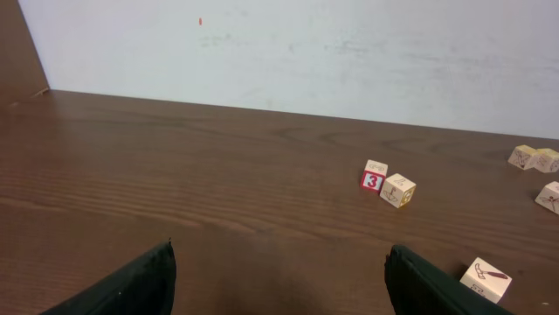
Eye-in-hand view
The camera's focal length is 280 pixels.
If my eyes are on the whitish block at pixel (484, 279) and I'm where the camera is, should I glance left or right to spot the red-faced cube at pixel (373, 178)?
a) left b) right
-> a) left
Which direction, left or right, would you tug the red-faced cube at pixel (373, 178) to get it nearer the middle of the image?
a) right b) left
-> b) left
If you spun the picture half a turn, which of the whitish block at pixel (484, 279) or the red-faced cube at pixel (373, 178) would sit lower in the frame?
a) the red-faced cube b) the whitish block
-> a) the red-faced cube
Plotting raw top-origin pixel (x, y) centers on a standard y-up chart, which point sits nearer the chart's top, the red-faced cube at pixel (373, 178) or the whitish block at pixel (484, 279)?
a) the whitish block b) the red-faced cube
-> a) the whitish block
